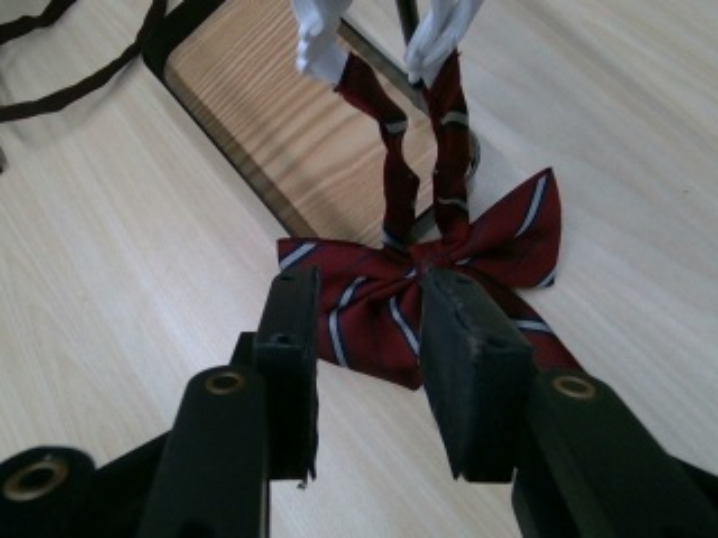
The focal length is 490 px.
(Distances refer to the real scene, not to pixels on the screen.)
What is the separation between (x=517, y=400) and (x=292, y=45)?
0.27 m

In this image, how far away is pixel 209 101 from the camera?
29.1cm

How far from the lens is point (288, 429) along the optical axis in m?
0.08

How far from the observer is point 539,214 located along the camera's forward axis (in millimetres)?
222

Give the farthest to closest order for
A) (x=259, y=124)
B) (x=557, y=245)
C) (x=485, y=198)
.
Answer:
(x=259, y=124) → (x=485, y=198) → (x=557, y=245)

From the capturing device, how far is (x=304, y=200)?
0.27 m

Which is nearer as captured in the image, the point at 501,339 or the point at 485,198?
the point at 501,339

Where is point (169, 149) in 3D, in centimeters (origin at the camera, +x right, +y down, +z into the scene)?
(-11.9, -7.6, 29.8)

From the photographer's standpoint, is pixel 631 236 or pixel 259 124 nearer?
pixel 631 236

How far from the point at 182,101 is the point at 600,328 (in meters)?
0.27

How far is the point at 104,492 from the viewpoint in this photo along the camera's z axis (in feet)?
0.19

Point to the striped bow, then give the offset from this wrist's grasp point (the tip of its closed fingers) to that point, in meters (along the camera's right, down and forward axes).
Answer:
(396, 303), offset (0.017, 0.010, 0.122)

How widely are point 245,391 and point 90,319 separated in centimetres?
26.2

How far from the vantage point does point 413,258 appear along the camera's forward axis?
22.0 centimetres

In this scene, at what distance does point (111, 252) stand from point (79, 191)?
0.165 ft

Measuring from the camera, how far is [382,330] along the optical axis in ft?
0.76

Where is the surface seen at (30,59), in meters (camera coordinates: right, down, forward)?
(-0.237, -0.152, 0.333)

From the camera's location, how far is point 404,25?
0.20 m
